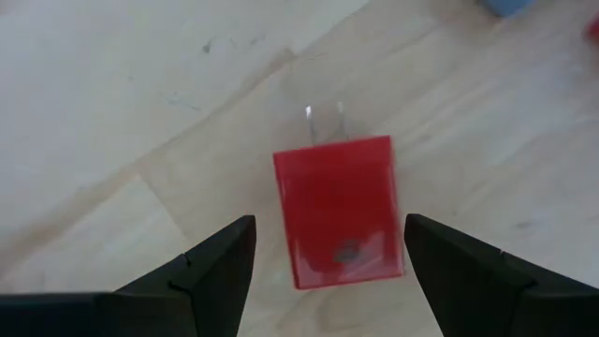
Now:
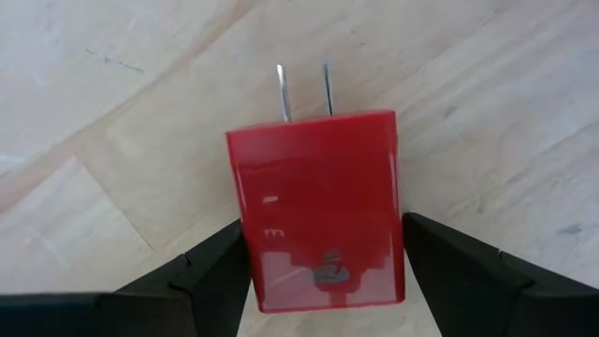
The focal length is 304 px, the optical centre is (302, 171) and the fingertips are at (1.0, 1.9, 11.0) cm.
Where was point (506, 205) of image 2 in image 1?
[473, 206]
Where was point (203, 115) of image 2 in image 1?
[244, 142]
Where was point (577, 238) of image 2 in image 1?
[527, 230]
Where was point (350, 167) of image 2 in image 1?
[359, 177]
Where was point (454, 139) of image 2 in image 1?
[429, 158]
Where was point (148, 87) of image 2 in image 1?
[203, 120]
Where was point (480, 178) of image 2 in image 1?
[450, 186]
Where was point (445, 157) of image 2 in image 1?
[423, 171]
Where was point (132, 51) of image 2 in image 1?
[193, 95]
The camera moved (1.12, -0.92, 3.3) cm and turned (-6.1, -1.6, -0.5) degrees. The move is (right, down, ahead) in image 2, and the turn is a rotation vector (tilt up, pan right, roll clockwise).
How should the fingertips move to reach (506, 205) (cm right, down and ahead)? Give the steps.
Match in image 1: (473, 206)
Lens distortion: small
Without the rotation = (473, 206) rotated by (6.1, 1.6, 0.5) degrees = (483, 175)
Parallax in y = 175 - 205 = -30 px
Pixels from centre = 175 - 171 = 4 px
Depth = (focal length · move down - pixels from centre · move ahead) / parallax = (304 · (-0.92) - 4 · 3.3) / (-30) = (-279.68 - 13.2) / (-30) = -292.88 / (-30) = 9.8 cm
Right of the camera = (x - centre x) · depth / focal length = (506 - 302) · 9.8 / 304 = 6.6 cm
Down from the camera = (y - centre y) · depth / focal length = (205 - 171) · 9.8 / 304 = 1.1 cm
From the fingertips = (right, down, depth) - fingertips = (6.6, 1.1, 9.8) - (1.0, 1.9, 11.0) = (5.6, -0.8, -1.2) cm
Between the fingers? no
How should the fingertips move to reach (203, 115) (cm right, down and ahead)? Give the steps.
Match in image 1: (244, 142)
Lens distortion: small
Without the rotation = (244, 142) rotated by (6.1, 1.6, 0.5) degrees = (252, 109)
Parallax in x = 252 - 203 = 49 px
Pixels from centre = 252 - 302 = -50 px
Depth = (focal length · move right - pixels from centre · move ahead) / parallax = (304 · 1.12 - (-50) · 3.3) / 49 = (340.48 - (-165)) / 49 = 505.48 / 49 = 10.3 cm
Right of the camera = (x - centre x) · depth / focal length = (203 - 302) · 10.3 / 304 = -3.4 cm
Down from the camera = (y - centre y) · depth / focal length = (115 - 171) · 10.3 / 304 = -1.9 cm
From the fingertips = (right, down, depth) - fingertips = (-3.4, -1.9, 10.3) - (1.0, 1.9, 11.0) = (-4.4, -3.8, -0.7) cm
Between the fingers? no
